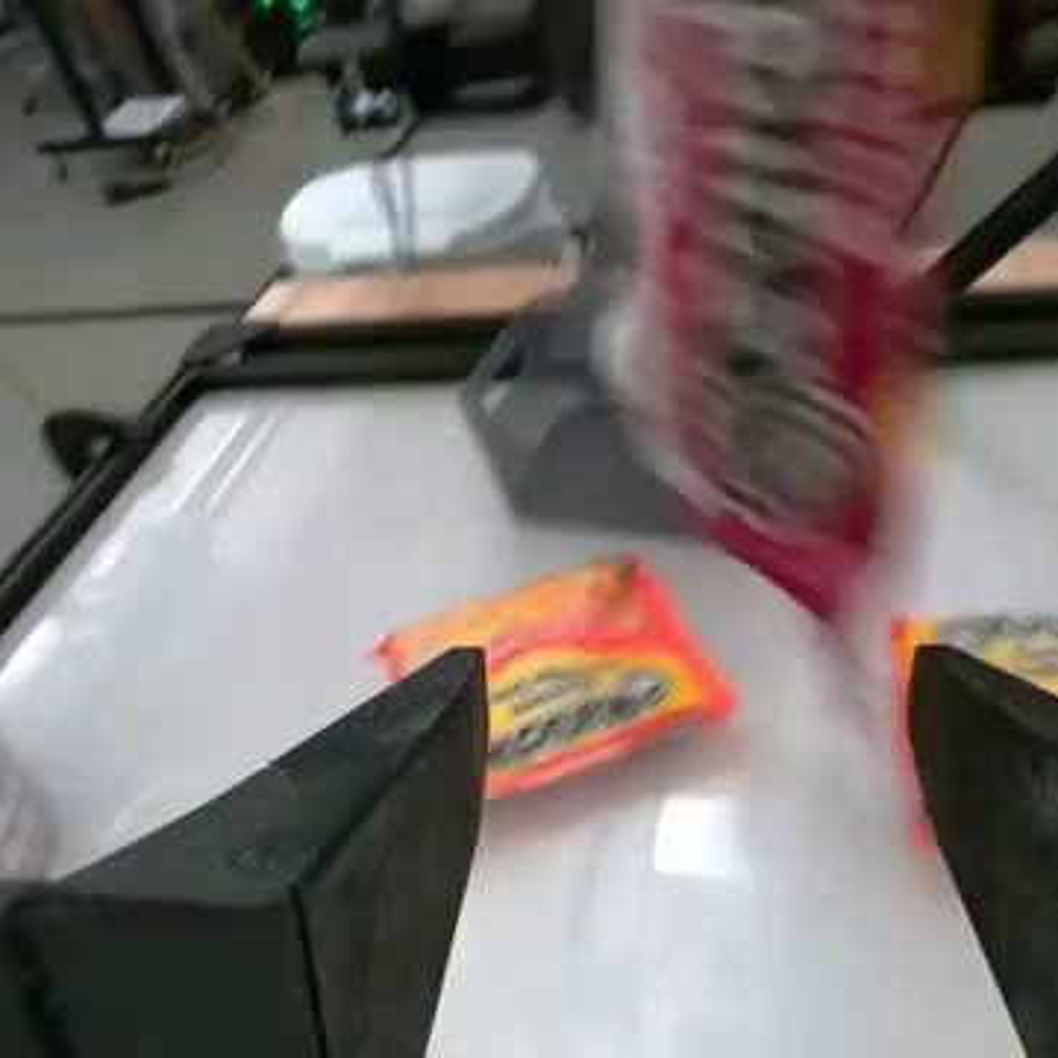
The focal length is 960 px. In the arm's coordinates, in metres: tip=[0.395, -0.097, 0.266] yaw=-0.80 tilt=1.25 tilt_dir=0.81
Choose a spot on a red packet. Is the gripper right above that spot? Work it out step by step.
Red packet: at (786, 280)
Where the gripper would land: (704, 703)
Gap right in the picture ≈ 0.009 m
Gap up in the picture ≈ 0.004 m
Picture right, in the arm's axes = (cos(yaw), sin(yaw)) = (cos(-0.80), sin(-0.80)) = (0.697, -0.717)
Picture up, in the arm's axes = (-sin(yaw), cos(yaw)) = (0.717, 0.697)
Move = gap right × picture right + gap up × picture up = 0.009 × (0.697, -0.717) + 0.004 × (0.717, 0.697) = (0.009, -0.004) m
Goal = tip + move = (0.395, -0.097) + (0.009, -0.004) = (0.404, -0.101) m
Length of the move = √(0.009² + (-0.004)²) = 0.010 m
Lined up (within 0.02 m)? 0.010 < 0.02, so yes
